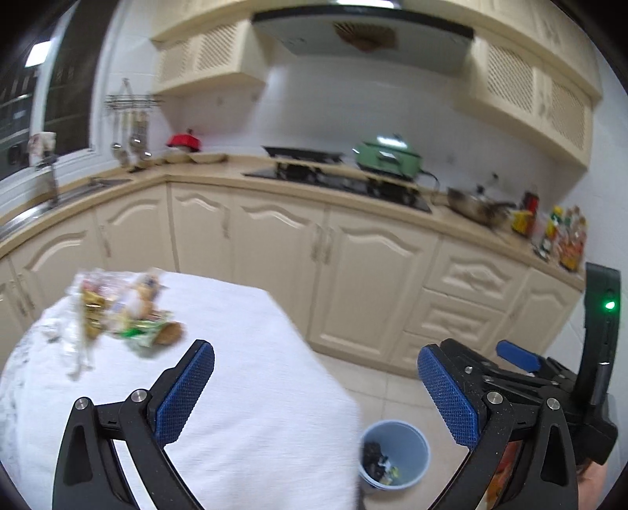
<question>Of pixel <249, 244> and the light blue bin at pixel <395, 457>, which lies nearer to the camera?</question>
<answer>light blue bin at pixel <395, 457></answer>
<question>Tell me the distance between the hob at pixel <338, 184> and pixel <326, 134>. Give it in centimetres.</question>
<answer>54.1</answer>
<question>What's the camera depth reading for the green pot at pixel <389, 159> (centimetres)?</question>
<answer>80.6</answer>
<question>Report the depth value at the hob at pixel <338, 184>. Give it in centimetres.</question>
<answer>92.7</answer>
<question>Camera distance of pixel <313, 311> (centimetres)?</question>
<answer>110.6</answer>
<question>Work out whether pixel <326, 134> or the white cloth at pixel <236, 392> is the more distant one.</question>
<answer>pixel <326, 134></answer>
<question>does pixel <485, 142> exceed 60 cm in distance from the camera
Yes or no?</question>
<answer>yes</answer>
